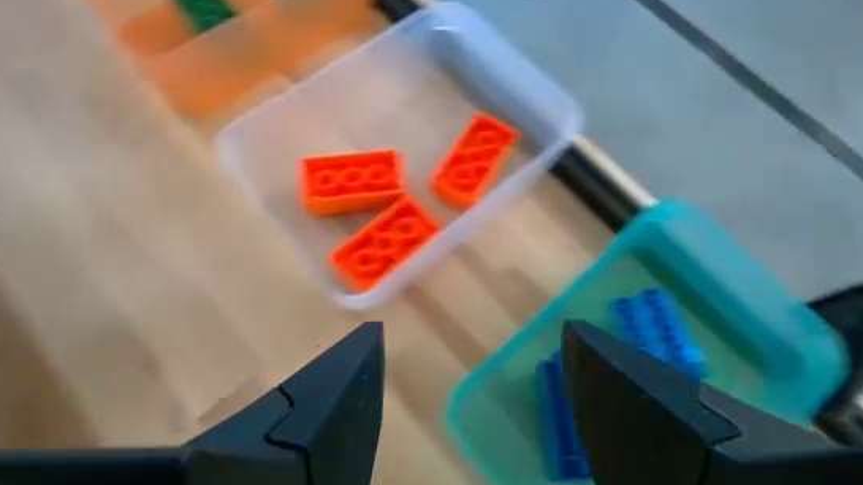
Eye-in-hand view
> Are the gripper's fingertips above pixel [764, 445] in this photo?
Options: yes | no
yes
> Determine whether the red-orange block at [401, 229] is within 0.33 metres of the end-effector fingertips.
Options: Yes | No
Yes
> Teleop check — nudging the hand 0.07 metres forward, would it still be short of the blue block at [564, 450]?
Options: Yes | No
Yes
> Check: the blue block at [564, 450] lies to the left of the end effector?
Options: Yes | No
No
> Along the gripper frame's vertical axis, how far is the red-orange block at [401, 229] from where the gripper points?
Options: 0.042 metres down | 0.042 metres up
0.042 metres down
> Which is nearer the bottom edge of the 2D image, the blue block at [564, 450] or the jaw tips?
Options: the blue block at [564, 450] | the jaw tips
the blue block at [564, 450]
